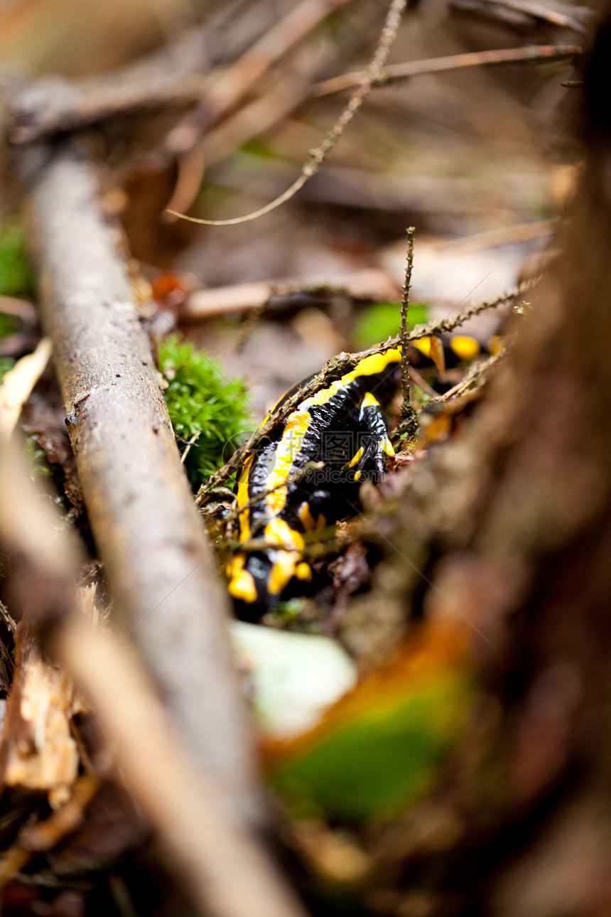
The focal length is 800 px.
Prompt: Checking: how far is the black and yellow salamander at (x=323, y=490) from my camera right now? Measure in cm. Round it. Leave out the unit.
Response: 27

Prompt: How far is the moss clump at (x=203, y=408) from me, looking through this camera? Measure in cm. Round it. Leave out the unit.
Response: 28

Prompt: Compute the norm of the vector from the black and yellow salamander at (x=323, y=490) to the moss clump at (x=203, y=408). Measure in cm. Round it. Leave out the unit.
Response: 5

